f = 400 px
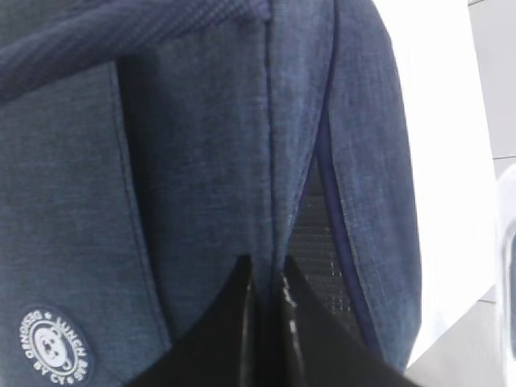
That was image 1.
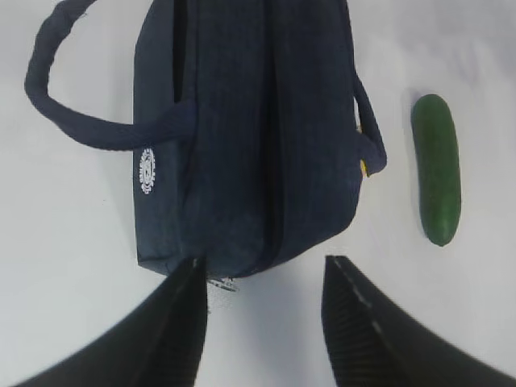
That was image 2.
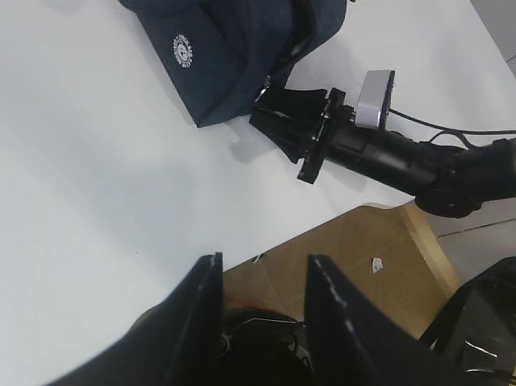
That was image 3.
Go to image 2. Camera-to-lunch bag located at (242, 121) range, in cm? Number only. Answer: 20.1
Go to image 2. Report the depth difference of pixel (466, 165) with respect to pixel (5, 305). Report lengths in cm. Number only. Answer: 16.1
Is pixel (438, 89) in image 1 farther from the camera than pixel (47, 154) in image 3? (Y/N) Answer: Y
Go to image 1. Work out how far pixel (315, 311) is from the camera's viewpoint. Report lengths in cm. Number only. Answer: 8.5
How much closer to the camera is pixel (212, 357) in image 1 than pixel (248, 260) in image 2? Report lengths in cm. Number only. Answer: 15.0
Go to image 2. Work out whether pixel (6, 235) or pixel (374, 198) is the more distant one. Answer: pixel (374, 198)
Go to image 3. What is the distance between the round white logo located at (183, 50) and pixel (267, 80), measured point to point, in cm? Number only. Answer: 9.3
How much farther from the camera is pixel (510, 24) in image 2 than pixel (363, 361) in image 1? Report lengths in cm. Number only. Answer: 48.5
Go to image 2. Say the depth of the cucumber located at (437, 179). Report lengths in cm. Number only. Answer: 42.5
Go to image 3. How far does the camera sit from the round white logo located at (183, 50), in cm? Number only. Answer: 41.4
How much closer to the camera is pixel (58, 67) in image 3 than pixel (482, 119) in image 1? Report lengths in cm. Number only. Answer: 26.8
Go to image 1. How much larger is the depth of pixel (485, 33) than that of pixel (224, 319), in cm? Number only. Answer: 72.2
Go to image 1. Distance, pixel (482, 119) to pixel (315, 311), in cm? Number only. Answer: 75.5
